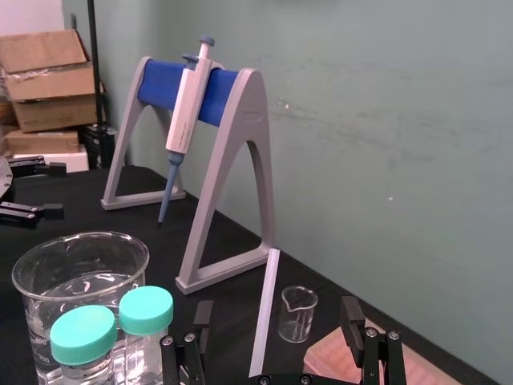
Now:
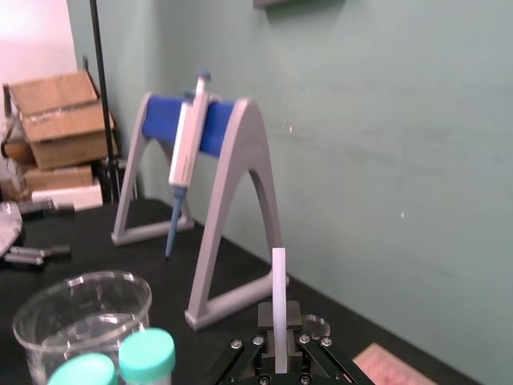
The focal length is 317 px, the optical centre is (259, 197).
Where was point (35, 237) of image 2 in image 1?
[24, 196]
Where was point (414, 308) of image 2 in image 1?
[393, 288]
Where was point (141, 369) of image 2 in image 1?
[141, 320]
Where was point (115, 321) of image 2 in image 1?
[112, 279]
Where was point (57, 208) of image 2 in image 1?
[48, 165]
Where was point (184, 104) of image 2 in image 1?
[186, 69]
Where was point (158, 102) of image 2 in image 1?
[156, 67]
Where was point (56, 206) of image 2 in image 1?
[47, 163]
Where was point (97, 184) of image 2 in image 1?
[83, 151]
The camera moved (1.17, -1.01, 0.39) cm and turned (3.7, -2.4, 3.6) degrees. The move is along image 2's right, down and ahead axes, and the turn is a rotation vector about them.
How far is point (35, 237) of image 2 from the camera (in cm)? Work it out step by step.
Match in image 1: (24, 196)
Lens distortion: small
Corrected for the turn = (24, 196) rotated by (-3.7, 2.4, -3.6) degrees = (44, 230)
Parallax in x = 44 − 35 = 9 px, too small to triangulate
Depth by eye ≈ 61.9 cm
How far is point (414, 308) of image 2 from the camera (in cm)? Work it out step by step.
Match in image 1: (393, 288)
Lens distortion: small
Corrected for the turn = (393, 288) rotated by (-3.7, 2.4, -3.6) degrees = (418, 303)
Parallax in y = 303 − 308 = -5 px, too small to triangulate
Depth by eye ≈ 64.8 cm
